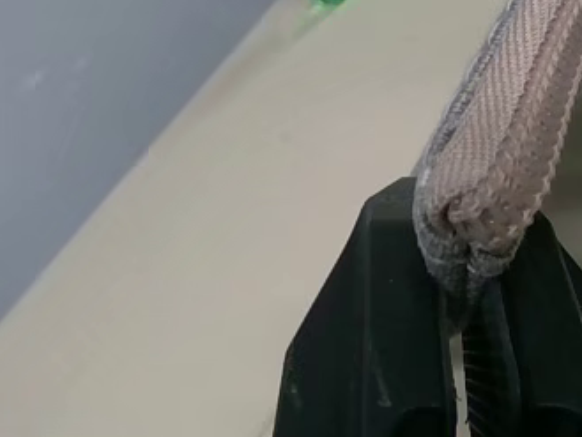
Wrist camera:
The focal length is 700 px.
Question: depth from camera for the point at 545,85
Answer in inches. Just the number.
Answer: 3

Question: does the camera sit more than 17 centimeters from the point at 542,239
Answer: no

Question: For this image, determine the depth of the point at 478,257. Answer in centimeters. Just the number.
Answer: 7

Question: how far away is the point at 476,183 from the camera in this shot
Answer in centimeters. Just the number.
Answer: 6

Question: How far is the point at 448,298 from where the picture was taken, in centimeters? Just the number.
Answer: 7

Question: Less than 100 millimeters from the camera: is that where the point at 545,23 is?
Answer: yes

